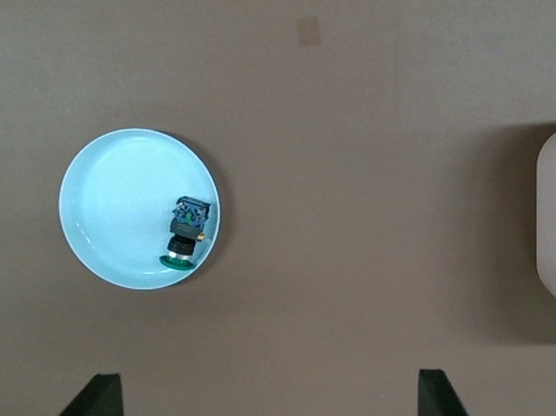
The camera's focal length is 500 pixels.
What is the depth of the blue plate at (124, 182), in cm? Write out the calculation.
Physical size: about 18.4 cm
Opposite edges: (84, 264), (194, 154)
Size in pixels = sqrt((194 - 84)^2 + (264 - 154)^2) = 156 px
Depth = focal length * physical size / size in pixels = 500 * 18.4 / 156 = 59.0 cm
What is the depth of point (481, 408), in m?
0.597
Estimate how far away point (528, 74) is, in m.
0.545
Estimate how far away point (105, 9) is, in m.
0.557
